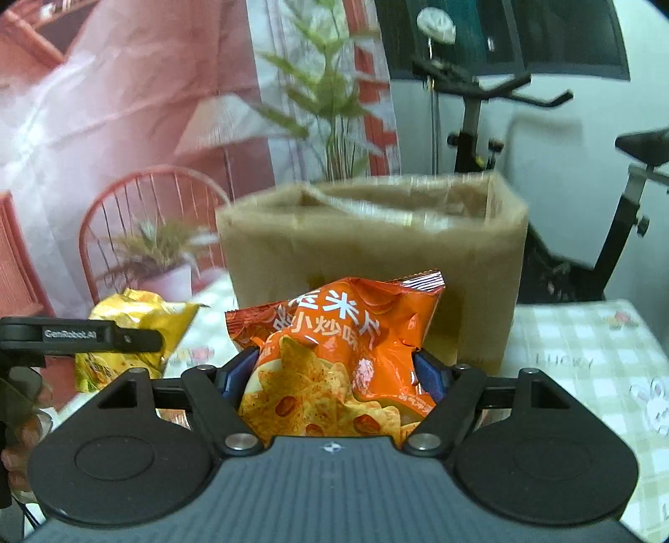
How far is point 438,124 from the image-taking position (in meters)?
1.23

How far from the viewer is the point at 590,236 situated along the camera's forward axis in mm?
824

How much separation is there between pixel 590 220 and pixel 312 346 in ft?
3.86

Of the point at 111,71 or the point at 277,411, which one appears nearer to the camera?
the point at 277,411

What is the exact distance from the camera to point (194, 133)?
1.960 ft

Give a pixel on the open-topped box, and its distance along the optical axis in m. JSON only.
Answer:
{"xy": [375, 242], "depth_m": 0.235}

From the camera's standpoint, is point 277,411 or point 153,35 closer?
point 277,411

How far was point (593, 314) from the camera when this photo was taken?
387 millimetres

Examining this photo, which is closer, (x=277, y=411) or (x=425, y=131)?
(x=277, y=411)

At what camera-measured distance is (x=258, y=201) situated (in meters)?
0.37

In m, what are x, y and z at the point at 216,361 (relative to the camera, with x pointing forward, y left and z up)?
(0.450, 0.179, -0.135)

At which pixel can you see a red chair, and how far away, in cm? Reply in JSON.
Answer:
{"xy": [146, 216], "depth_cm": 60.8}

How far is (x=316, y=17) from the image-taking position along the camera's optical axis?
0.61 meters

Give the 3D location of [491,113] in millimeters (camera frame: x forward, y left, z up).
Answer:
(1017, -647, 649)

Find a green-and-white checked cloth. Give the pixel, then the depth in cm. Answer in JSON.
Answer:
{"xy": [585, 354], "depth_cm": 31.9}

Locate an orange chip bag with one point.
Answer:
[334, 347]

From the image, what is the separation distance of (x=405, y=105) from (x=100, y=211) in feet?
4.01

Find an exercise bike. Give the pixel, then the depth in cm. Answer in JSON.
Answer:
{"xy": [468, 144], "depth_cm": 90.8}

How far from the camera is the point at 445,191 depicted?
0.38 meters

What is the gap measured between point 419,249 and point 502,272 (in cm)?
6.6

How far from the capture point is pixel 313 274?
0.28m

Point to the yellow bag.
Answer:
(145, 311)

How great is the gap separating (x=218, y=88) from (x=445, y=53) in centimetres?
116.1
